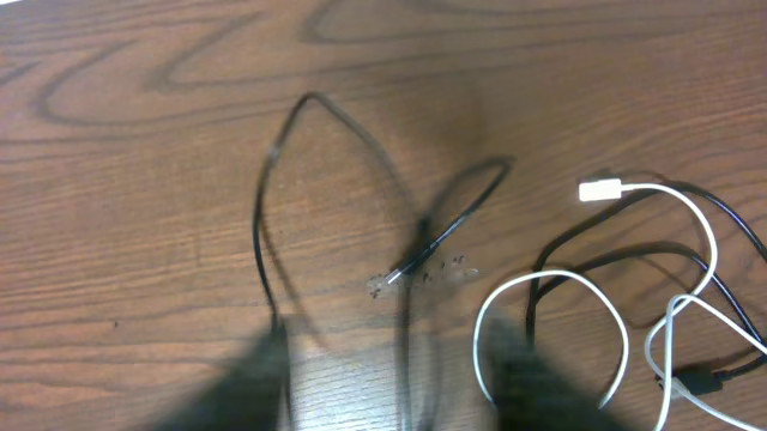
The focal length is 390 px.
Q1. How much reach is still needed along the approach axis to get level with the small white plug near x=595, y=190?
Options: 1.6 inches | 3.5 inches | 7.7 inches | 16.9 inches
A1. 7.7 inches

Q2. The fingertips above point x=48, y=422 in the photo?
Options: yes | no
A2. yes

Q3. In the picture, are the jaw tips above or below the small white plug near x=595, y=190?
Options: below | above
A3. below

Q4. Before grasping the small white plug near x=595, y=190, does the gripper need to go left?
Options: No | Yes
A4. No

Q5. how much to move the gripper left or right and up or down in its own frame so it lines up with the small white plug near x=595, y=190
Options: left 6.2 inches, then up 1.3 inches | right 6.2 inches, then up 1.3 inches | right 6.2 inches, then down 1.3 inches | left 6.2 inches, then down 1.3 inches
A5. right 6.2 inches, then down 1.3 inches

